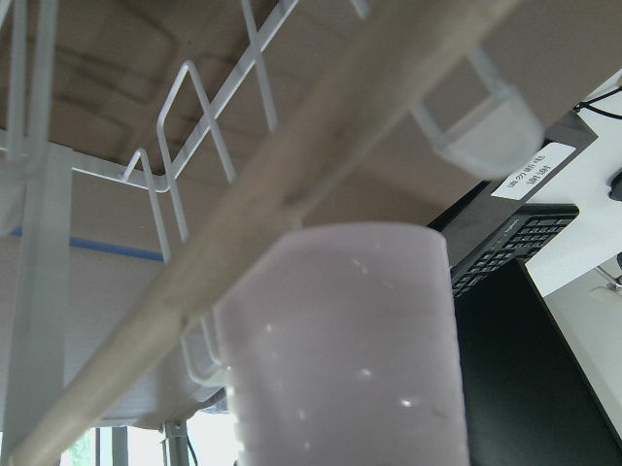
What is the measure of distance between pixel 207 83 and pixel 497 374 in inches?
15.49

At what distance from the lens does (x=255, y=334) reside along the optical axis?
0.104 meters

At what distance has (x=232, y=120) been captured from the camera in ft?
0.888

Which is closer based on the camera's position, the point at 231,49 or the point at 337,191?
the point at 231,49

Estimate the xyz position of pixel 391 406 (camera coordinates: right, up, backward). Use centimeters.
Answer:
(1.7, -3.7, -9.5)

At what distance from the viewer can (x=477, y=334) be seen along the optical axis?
0.483 meters

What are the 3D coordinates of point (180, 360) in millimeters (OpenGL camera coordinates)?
(-153, -150, -522)

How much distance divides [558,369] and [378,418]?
1.259ft

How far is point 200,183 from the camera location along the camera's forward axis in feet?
1.006

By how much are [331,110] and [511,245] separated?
2.341ft

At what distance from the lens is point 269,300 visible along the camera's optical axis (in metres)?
0.102

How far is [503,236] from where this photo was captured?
2.216 ft

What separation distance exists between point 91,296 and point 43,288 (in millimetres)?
195

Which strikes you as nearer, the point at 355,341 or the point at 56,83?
the point at 355,341

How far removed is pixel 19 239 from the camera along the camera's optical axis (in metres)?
0.304

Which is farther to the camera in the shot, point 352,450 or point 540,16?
point 540,16

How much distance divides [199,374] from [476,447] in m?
0.390

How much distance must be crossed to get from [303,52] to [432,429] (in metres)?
0.209

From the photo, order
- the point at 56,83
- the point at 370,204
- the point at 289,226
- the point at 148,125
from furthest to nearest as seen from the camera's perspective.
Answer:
1. the point at 370,204
2. the point at 148,125
3. the point at 56,83
4. the point at 289,226

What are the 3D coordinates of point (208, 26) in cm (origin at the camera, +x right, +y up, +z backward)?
(-5.1, 10.2, -22.3)

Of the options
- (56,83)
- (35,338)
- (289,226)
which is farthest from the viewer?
(56,83)

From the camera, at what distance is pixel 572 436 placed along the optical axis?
0.383 metres

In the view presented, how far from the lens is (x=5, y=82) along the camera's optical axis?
0.217 meters
